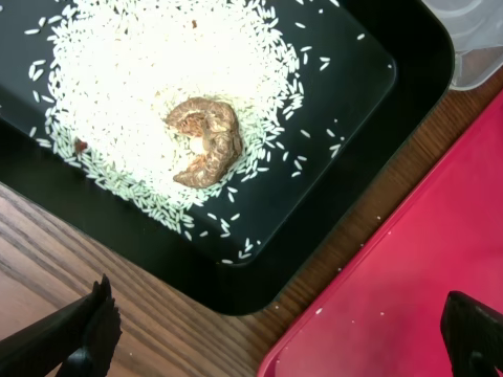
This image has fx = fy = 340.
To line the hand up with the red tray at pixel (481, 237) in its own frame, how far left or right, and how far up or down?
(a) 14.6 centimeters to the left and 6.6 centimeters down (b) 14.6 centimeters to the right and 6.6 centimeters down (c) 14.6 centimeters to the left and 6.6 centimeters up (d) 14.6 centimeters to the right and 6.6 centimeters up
b
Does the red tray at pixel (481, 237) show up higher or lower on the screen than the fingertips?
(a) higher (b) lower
a
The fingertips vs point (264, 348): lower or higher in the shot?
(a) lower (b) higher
b
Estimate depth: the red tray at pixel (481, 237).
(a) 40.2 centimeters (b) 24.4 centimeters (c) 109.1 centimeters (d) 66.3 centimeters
b
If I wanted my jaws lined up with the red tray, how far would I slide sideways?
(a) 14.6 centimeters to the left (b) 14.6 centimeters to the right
b
